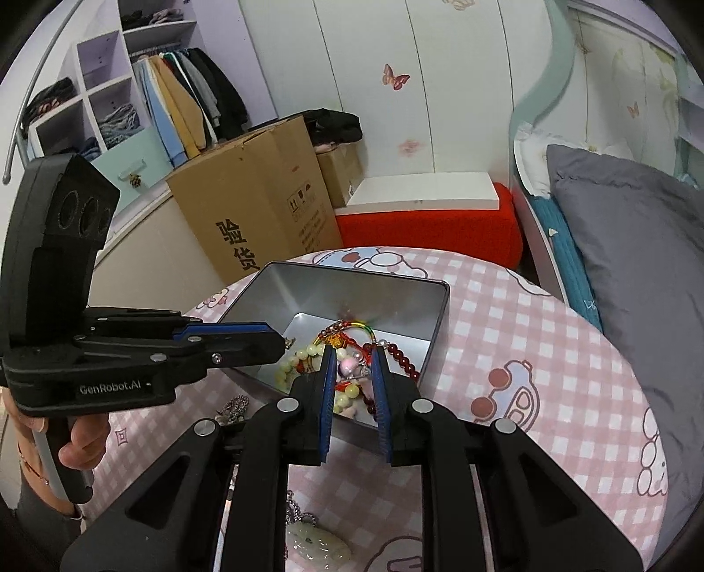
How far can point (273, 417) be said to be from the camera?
0.072m

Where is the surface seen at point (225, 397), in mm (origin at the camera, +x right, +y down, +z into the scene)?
(-108, 95, 204)

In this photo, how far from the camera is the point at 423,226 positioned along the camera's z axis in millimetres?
1016

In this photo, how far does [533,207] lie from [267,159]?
888 mm

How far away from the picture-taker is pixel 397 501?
0.123 m

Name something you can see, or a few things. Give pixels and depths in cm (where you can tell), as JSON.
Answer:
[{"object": "pale jade pendant", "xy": [317, 544]}, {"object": "red stool", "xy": [427, 220], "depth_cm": 99.2}, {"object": "cardboard box", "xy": [260, 198], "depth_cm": 70.4}, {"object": "silver tin box", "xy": [308, 291], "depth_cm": 21.8}]

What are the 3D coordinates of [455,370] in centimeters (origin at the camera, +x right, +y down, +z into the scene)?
(7.4, 5.9, 17.8)

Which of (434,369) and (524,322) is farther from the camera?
(524,322)

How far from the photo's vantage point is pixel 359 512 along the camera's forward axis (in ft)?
0.399

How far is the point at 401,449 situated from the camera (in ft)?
0.215

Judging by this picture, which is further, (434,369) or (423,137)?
(423,137)

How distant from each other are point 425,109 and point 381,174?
0.404m

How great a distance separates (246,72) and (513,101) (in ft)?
4.034

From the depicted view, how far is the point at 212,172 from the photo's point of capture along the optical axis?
66.7 centimetres

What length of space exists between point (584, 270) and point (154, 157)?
4.788 feet

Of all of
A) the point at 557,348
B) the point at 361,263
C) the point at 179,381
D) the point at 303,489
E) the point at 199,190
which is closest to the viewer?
the point at 179,381

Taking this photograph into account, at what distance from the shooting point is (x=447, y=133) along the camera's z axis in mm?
1026

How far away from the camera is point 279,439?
6.4 cm
